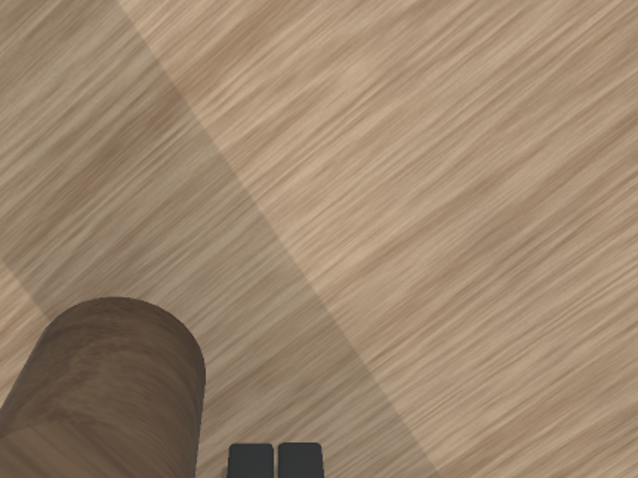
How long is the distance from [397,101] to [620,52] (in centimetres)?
5.0

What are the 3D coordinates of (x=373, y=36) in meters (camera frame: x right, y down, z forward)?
(0.012, -0.043, 0.157)

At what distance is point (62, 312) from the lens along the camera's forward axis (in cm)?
17.5

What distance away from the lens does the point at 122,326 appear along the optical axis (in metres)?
0.163

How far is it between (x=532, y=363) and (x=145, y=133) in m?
0.112

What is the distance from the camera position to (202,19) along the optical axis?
0.502 feet

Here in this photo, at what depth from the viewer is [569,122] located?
0.552 ft

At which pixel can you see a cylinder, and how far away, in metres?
[91,447], 0.131 metres

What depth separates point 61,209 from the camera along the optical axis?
6.53 inches

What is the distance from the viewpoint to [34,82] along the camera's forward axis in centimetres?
15.5

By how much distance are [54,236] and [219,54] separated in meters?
0.057

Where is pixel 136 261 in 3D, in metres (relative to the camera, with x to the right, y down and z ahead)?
(-0.043, 0.005, 0.172)

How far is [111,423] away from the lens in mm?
132

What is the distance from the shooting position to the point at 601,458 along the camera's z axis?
204 millimetres
